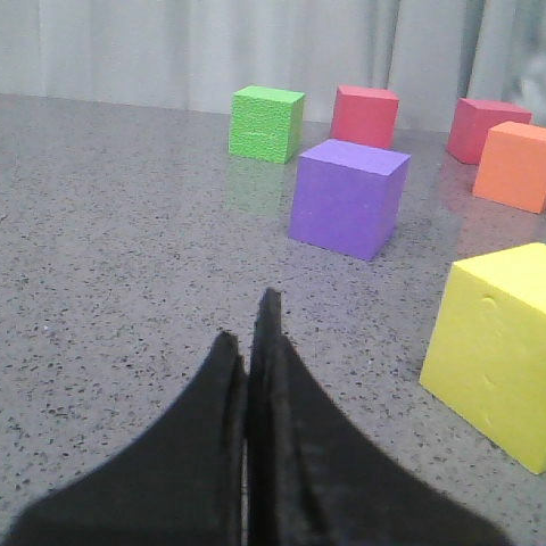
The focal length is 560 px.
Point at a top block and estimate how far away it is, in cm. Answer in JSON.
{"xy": [265, 127], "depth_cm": 54.4}
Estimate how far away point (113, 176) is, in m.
0.469
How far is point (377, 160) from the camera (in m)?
0.369
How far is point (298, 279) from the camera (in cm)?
33.4
